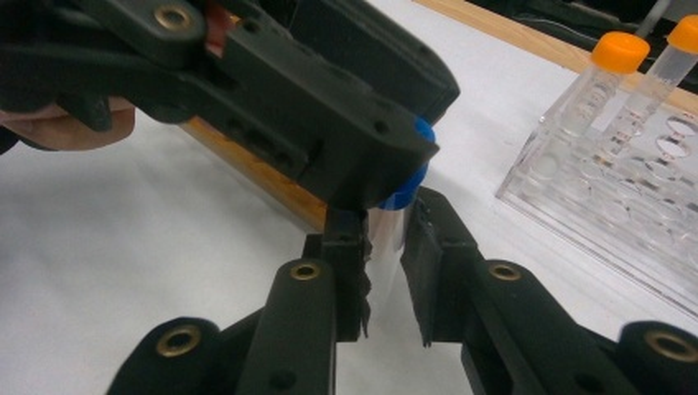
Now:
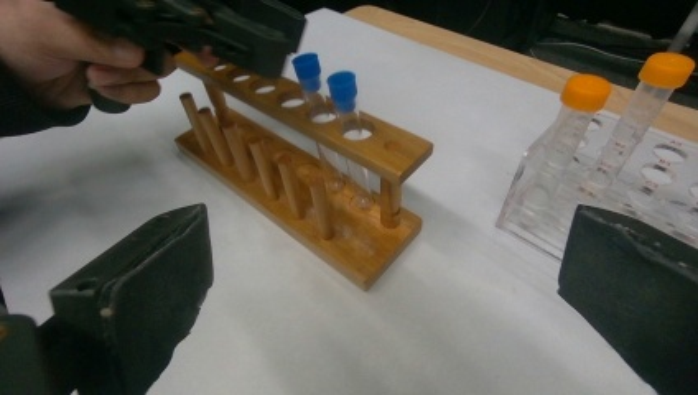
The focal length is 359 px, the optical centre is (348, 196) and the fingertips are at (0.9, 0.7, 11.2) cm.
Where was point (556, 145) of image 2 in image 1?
[573, 110]
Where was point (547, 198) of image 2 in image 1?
[555, 167]
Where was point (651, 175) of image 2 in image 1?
[666, 147]
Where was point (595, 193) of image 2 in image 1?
[610, 162]
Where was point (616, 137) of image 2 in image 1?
[630, 107]
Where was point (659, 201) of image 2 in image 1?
[675, 174]
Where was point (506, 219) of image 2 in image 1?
[506, 189]
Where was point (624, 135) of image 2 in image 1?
[639, 105]
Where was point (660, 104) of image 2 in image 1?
[683, 72]
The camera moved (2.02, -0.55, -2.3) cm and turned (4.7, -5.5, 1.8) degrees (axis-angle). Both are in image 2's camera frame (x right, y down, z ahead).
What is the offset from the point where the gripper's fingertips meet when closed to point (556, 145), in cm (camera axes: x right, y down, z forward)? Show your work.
Match in image 1: (573, 110)
Lens distortion: small
With the camera's turn undone = (573, 110) rotated by (-4.7, 5.5, -1.8) degrees = (617, 128)
Parallax in x = 617 - 556 = 61 px
Pixels from centre = 617 - 348 = 269 px
Depth = (focal length * move right - pixels from centre * move ahead) / parallax = (359 * 2.02 - 269 * (-2.3)) / 61 = (725.18 - (-618.7)) / 61 = 1343.88 / 61 = 22.0 cm
Right of the camera: about 12.9 cm
Down from the camera: about -3.2 cm
Offset = (right, down, depth) - fingertips = (12.9, -3.2, 22.0) - (0.9, 0.7, 11.2) = (12.0, -3.9, 10.8) cm
Between the fingers? no
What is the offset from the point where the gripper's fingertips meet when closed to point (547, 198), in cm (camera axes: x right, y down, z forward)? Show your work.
Match in image 1: (555, 167)
Lens distortion: small
With the camera's turn undone = (555, 167) rotated by (-4.7, 5.5, -1.8) degrees = (602, 188)
Parallax in x = 602 - 547 = 55 px
Pixels from centre = 602 - 348 = 254 px
Depth = (focal length * move right - pixels from centre * move ahead) / parallax = (359 * 2.02 - 254 * (-2.3)) / 55 = (725.18 - (-584.2)) / 55 = 1309.38 / 55 = 23.8 cm
Right of the camera = (x - centre x) * depth / focal length = (547 - 348) * 23.8 / 359 = 13.2 cm
Down from the camera = (y - centre y) * depth / focal length = (198 - 196) * 23.8 / 359 = 0.1 cm
Offset = (right, down, depth) - fingertips = (13.2, 0.1, 23.8) - (0.9, 0.7, 11.2) = (12.3, -0.6, 12.6) cm
Between the fingers? no
